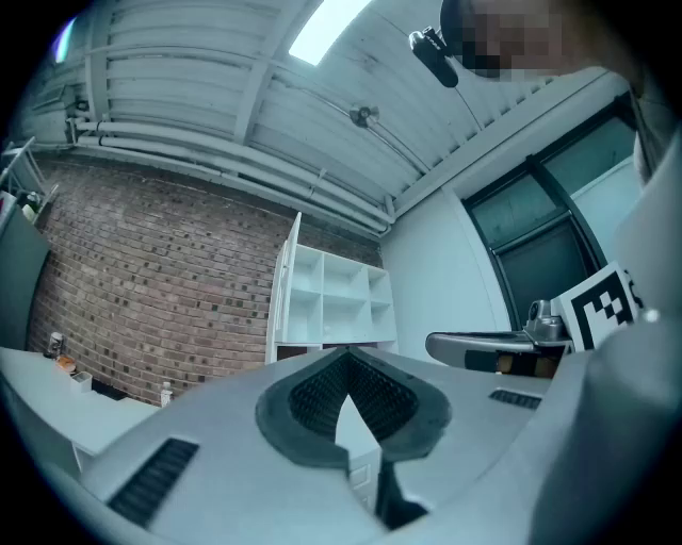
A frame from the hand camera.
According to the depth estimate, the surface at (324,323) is 1.2 m from the camera.
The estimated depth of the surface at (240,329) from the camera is 0.9 m.
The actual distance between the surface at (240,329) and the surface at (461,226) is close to 2.0 m.
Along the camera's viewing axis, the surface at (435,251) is 1.5 m out.
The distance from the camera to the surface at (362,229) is 1.9 m.
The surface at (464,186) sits 1.3 m from the camera.
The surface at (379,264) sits 2.0 m from the camera.
